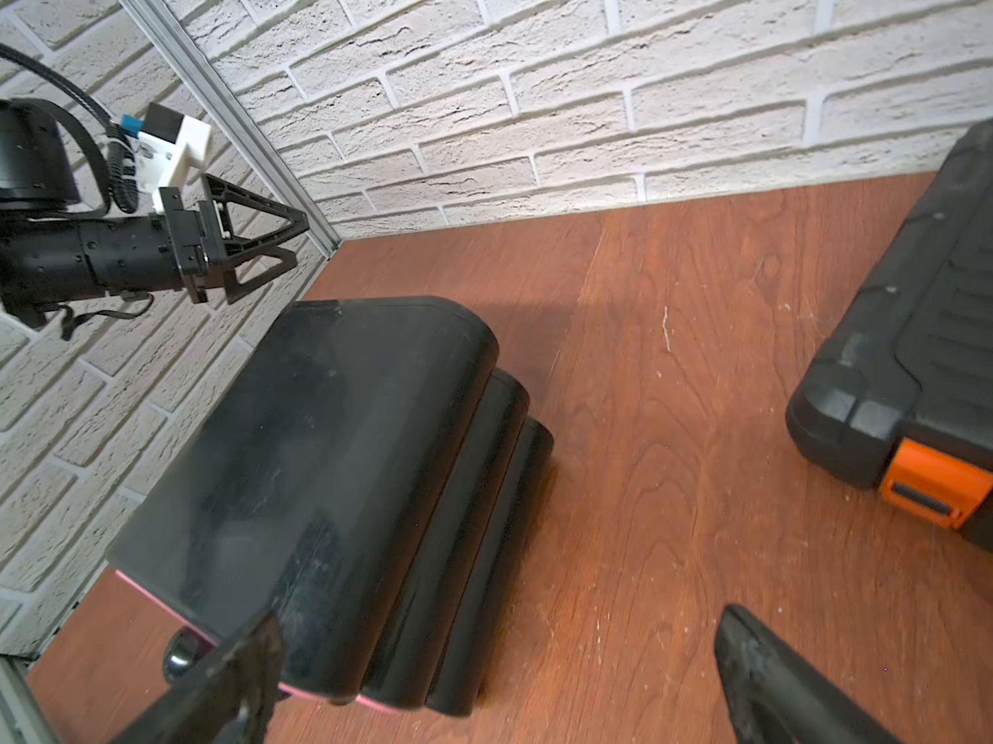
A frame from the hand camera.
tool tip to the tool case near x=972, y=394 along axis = 0.133 metres
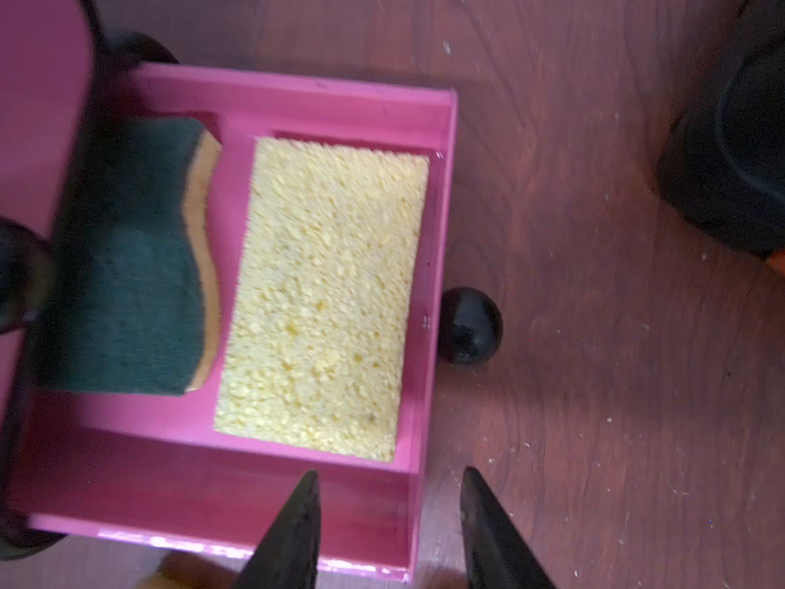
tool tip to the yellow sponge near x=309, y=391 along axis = 0.056 metres
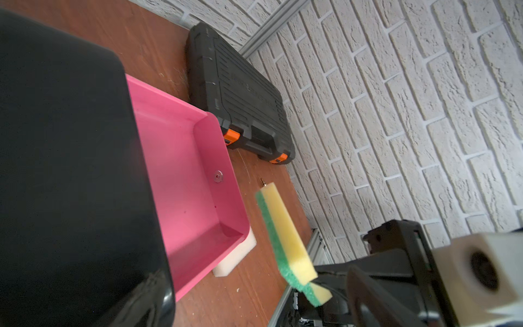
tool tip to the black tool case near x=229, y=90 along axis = 0.391 metres
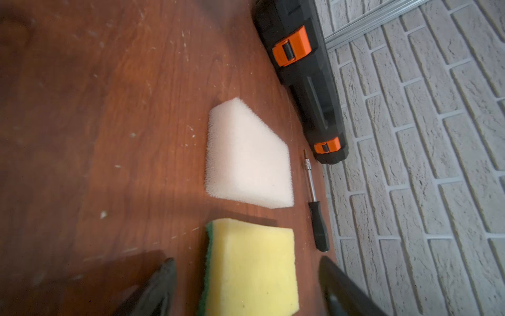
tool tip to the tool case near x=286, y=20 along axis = 0.249 metres
